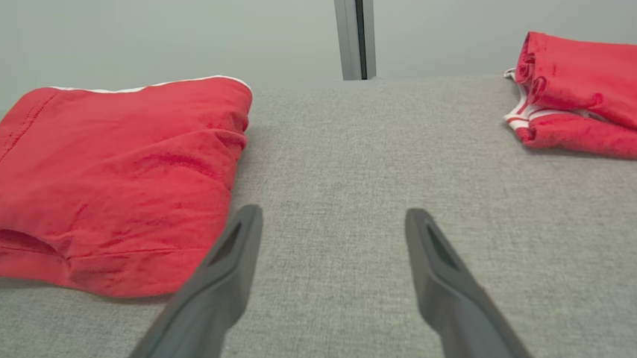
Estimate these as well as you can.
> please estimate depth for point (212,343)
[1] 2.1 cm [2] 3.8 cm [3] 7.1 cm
3
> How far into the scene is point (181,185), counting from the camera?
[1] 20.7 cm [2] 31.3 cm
1
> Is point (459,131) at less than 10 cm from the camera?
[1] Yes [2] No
2
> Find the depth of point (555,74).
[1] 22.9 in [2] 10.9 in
2
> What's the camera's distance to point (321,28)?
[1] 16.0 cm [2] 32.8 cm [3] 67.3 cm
3
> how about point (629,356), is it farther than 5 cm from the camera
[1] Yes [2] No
1
